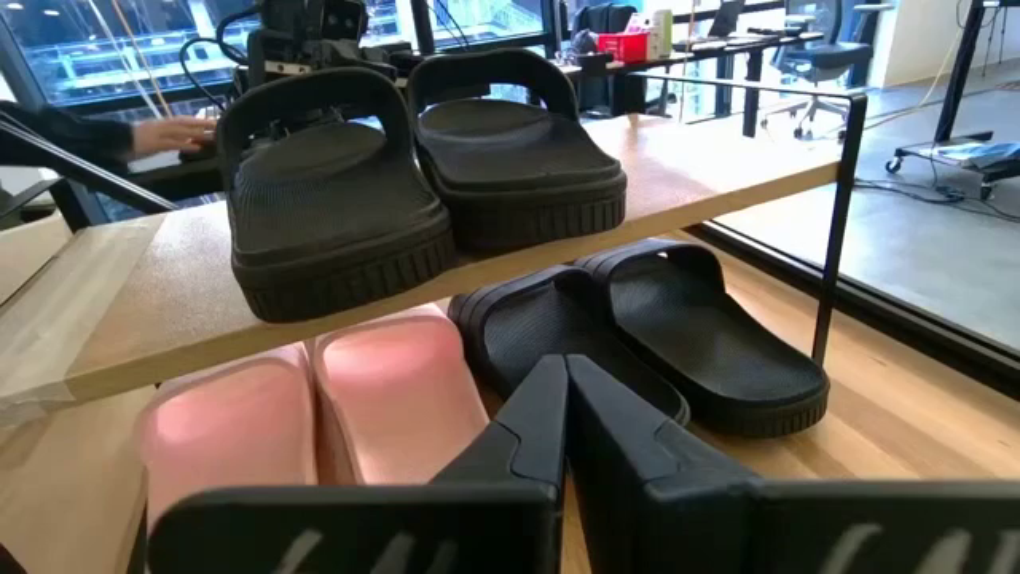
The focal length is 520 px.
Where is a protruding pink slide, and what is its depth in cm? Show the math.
Location: (408, 416)
Edge pixels: (324, 424), (472, 379)
Size in the image = √((472 - 324)² + (424 - 379)²) = 155 px
True size ≈ 9.9 cm
Distance from the camera = focal length × true size / size in the image = 520 × 9.9 / 155 = 33.2 cm
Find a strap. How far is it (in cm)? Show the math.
Location: (515, 66)
Edge pixels: (408, 80), (571, 85)
Size in the image = √((571 - 408)² + (85 - 80)²) = 163 px
True size ≈ 9.5 cm
Distance from the camera = focal length × true size / size in the image = 520 × 9.5 / 163 = 30.3 cm
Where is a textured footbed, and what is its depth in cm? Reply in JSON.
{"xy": [539, 324], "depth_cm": 39.1}
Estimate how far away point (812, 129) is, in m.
3.812
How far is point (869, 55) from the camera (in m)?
3.569
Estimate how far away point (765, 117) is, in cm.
375.6
